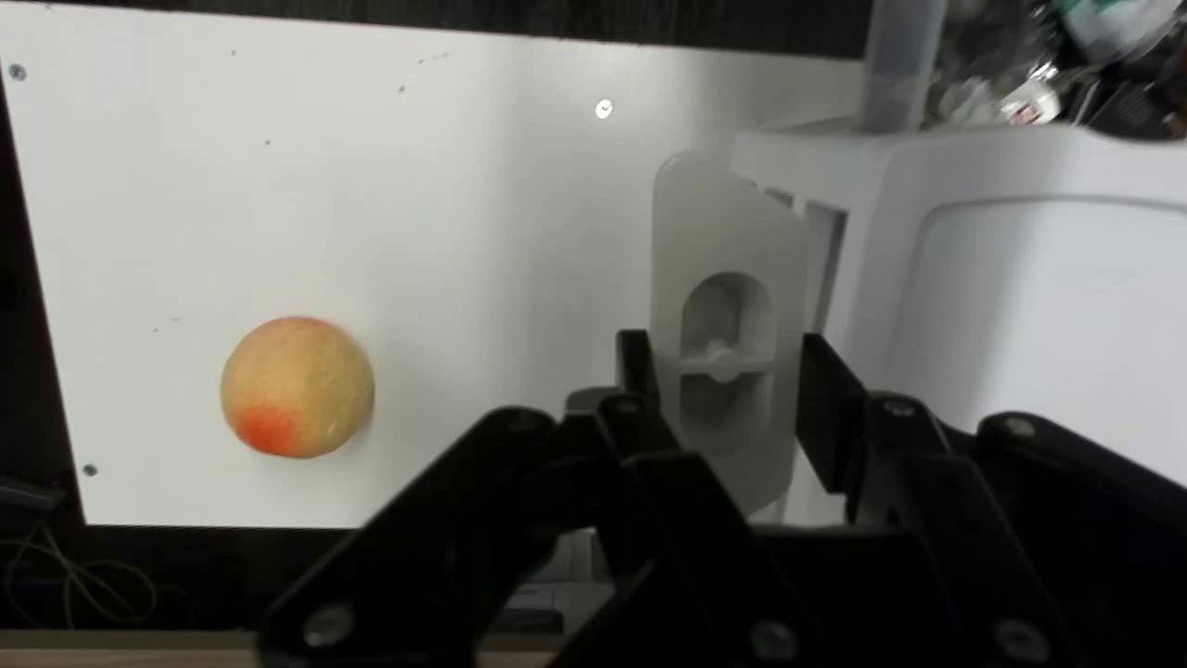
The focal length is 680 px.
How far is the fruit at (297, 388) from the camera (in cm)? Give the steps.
Physical span ≈ 7.1 cm
Endpoints: (297, 317), (297, 456)
Span in pixels = 456 - 317 = 139 px
Depth = focal length × physical span / span in pixels = 680 × 7.1 / 139 = 34.7 cm
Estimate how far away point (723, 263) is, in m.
0.15
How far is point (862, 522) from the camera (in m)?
0.12
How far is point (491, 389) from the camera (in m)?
0.41
